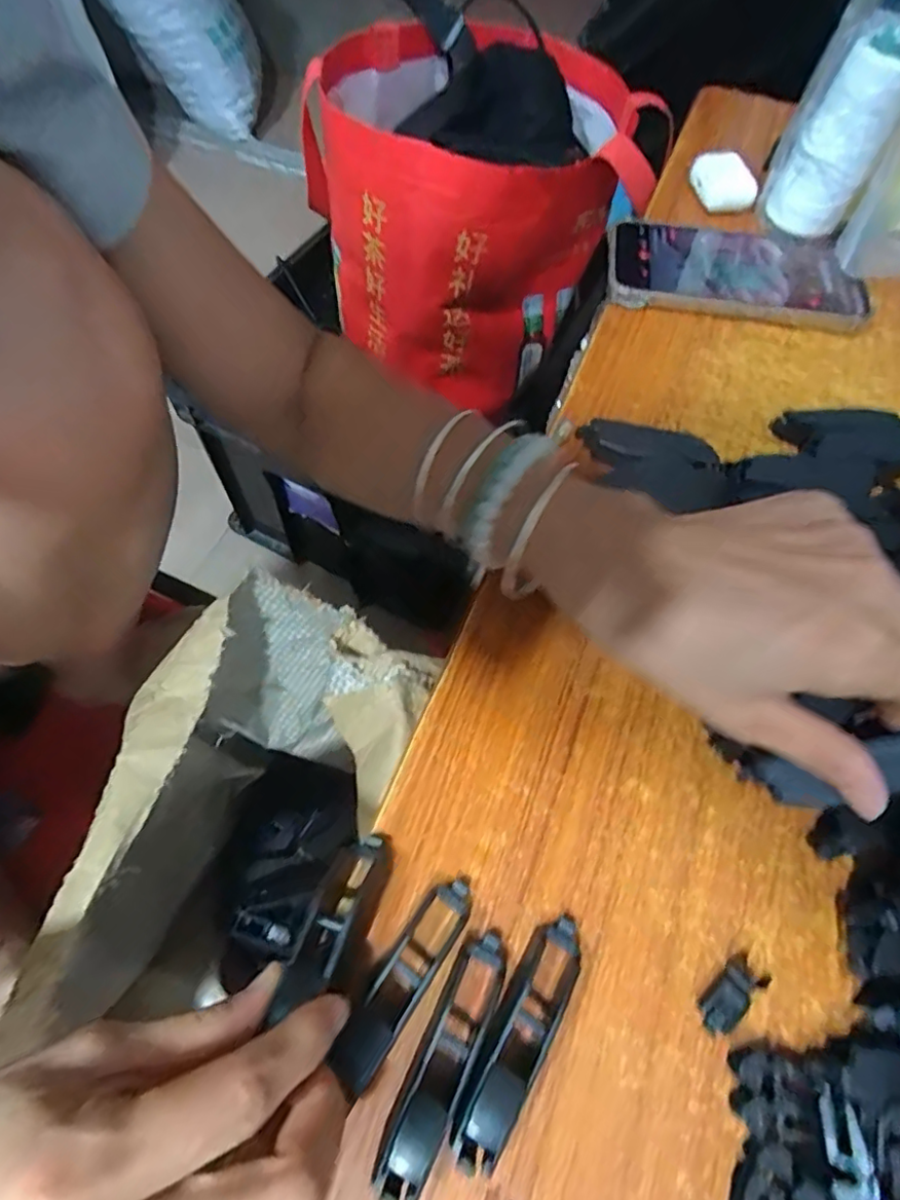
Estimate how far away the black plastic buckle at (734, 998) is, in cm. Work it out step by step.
Edges: (751, 968), (704, 1029)
Actual size across the view ≈ 2.7 cm
Apparent size = √((751 − 704)² + (1029 − 968)²) = 77 px
Focal length ≈ 600 px
Distance = focal length × actual size / apparent size = 600 × 2.7 / 77 = 21.0 cm
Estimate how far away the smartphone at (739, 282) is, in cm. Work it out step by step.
Edges: (608, 260), (867, 291)
Actual size across the view ≈ 17.2 cm
Apparent size = √((867 − 608)² + (291 − 260)²) = 261 px
Distance = focal length × actual size / apparent size = 600 × 17.2 / 261 = 39.5 cm
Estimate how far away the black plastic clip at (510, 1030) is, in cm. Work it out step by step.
Edges: (571, 916), (465, 1170)
Actual size across the view ≈ 9.2 cm
Apparent size = √((571 − 465)² + (1170 − 916)²) = 275 px
Distance = focal length × actual size / apparent size = 600 × 9.2 / 275 = 20.1 cm
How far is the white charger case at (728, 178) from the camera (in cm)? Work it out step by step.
Edges: (688, 182), (757, 182)
Actual size across the view ≈ 5.0 cm
Apparent size = 757 − 688 = 69 px
Distance = focal length × actual size / apparent size = 600 × 5.0 / 69 = 43.5 cm
